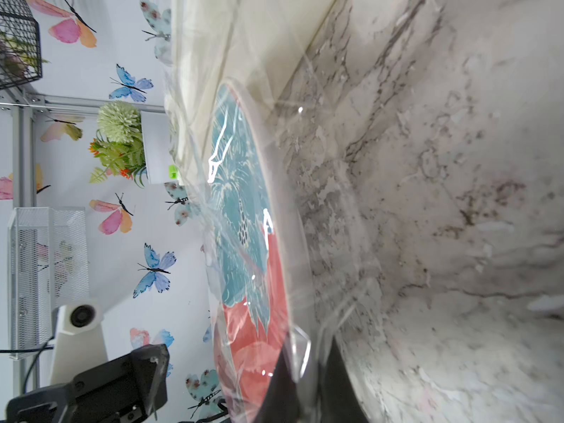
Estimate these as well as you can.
Depth estimate for the spot at pixel <472, 288>, please. Measure in mm.
87
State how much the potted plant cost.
I can't tell the potted plant's price from a photo.
Work out how far the plastic wrap seen at <302, 344> is from the camera's viewpoint. Measure in mm.
76
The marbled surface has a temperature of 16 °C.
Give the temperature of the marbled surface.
16 °C
Measure how far the plastic wrap seen at <302, 344> and the spot at pixel <186, 321> are from each other. Measure in mm.
760
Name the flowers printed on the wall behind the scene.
The wall shows butterflies, not flowers.
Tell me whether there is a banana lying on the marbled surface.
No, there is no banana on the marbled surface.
